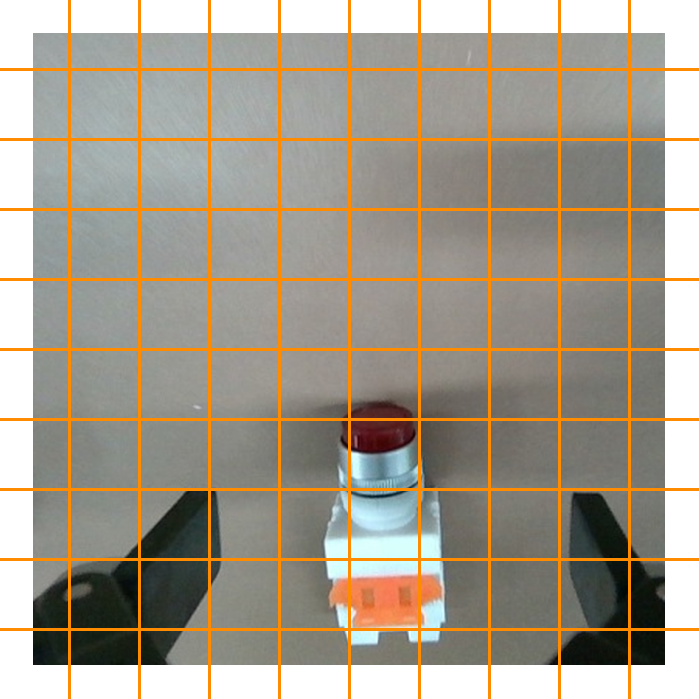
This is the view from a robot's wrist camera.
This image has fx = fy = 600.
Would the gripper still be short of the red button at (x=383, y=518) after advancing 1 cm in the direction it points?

Yes

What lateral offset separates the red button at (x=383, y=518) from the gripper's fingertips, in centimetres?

Left: 0.5 cm

